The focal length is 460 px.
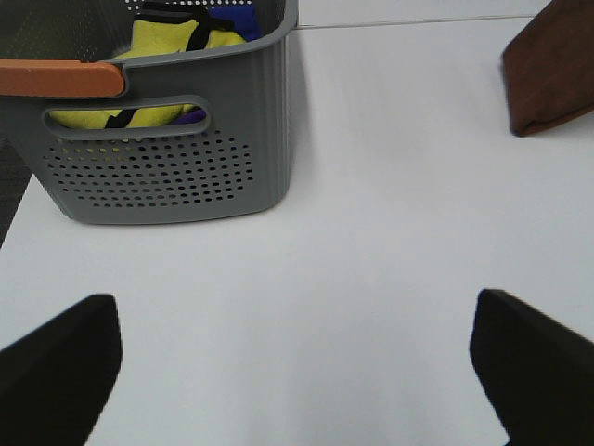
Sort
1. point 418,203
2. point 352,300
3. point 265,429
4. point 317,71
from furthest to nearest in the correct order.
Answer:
point 317,71 → point 418,203 → point 352,300 → point 265,429

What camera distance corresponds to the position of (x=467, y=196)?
1.466ft

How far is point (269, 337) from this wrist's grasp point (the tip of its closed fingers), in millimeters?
256

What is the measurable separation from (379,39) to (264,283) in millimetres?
398

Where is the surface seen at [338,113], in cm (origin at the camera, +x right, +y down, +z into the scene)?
(5.0, -10.3, 53.3)

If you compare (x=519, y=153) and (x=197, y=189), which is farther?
(x=519, y=153)

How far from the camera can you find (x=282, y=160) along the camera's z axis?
40.2 cm

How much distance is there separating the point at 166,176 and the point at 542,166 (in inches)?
14.51

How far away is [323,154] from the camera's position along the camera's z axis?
1.612ft

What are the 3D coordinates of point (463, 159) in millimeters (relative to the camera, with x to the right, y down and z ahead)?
(175, -45, 478)

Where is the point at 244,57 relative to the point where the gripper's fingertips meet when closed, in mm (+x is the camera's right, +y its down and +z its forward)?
(-32, -125, 174)

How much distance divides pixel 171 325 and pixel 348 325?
0.144 metres

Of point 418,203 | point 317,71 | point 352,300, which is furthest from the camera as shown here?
point 317,71

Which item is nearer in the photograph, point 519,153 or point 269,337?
point 269,337

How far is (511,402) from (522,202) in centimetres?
38.0

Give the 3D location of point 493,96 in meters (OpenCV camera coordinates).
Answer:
(0.232, -0.125, 0.541)

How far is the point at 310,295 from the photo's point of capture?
386 millimetres

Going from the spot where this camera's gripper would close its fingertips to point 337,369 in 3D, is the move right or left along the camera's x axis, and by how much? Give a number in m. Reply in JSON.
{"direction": "right", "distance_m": 0.032}

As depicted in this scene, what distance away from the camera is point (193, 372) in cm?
34.9

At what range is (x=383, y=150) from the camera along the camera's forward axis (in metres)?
0.491

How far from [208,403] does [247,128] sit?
8.01 inches

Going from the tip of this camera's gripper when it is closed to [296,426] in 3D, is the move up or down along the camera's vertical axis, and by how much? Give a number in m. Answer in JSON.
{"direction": "down", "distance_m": 0.125}

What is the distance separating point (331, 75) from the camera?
57.9 centimetres

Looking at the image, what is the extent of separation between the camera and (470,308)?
1.204ft

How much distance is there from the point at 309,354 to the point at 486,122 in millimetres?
329

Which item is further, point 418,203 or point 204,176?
point 418,203

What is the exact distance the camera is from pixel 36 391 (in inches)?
3.35
